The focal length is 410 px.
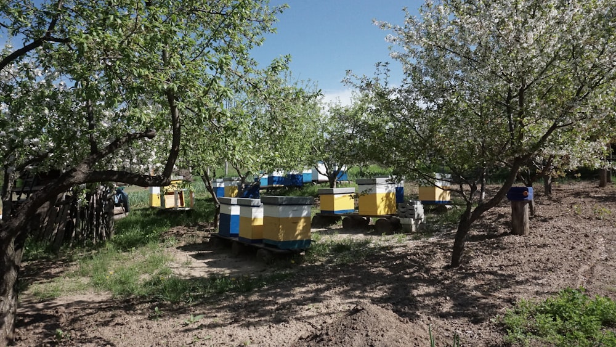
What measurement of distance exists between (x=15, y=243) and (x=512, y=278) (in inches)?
270

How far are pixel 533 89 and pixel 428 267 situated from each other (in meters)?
3.15

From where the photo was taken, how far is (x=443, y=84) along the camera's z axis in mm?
5918

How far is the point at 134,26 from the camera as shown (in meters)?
4.59

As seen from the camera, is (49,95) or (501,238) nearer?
(49,95)

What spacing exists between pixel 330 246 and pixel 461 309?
16.0ft

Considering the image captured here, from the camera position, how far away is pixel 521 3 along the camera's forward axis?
16.7ft

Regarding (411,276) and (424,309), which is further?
(411,276)

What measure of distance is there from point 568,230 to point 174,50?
787 centimetres

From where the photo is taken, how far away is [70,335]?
496 centimetres

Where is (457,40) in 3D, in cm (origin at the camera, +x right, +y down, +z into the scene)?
(206, -184, 565)

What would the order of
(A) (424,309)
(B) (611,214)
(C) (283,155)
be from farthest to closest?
(C) (283,155) > (B) (611,214) > (A) (424,309)

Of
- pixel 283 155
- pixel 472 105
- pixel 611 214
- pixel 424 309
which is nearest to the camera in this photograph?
pixel 424 309

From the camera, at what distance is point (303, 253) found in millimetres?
8539

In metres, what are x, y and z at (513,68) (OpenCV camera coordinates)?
(2.64, -1.34, 5.25)

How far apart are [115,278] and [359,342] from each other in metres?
5.43

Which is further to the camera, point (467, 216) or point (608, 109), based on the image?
point (467, 216)

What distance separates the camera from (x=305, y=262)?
26.9 ft

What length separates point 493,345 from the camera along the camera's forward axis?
12.6ft

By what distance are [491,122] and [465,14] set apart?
1.57 meters

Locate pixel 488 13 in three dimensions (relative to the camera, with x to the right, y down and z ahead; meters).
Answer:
(2.33, -2.07, 5.29)

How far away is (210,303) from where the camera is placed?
19.4 feet

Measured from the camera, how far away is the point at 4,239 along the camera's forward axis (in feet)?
15.6
